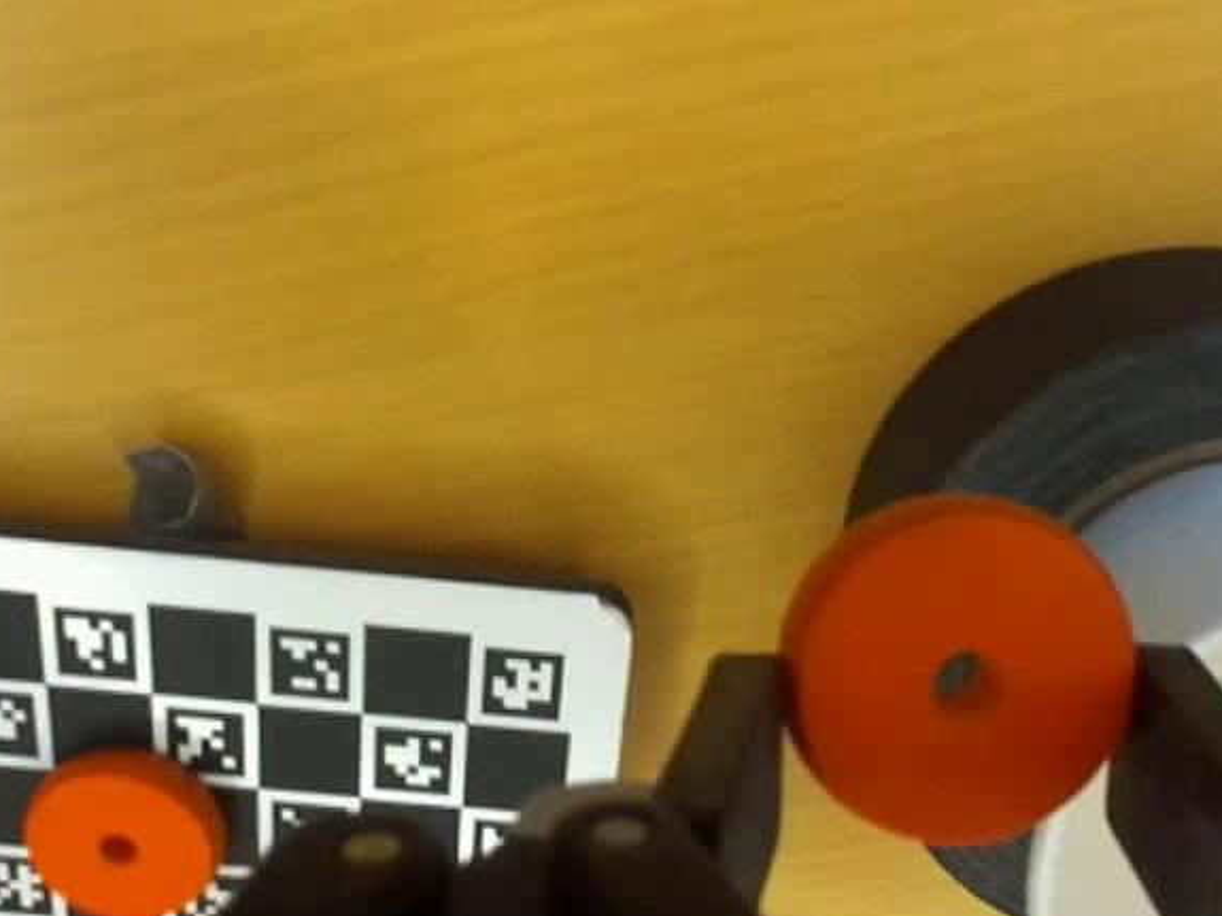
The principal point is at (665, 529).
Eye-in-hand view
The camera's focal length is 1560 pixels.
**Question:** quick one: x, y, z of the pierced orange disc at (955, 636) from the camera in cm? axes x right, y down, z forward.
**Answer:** (3.0, 1.1, 16.1)

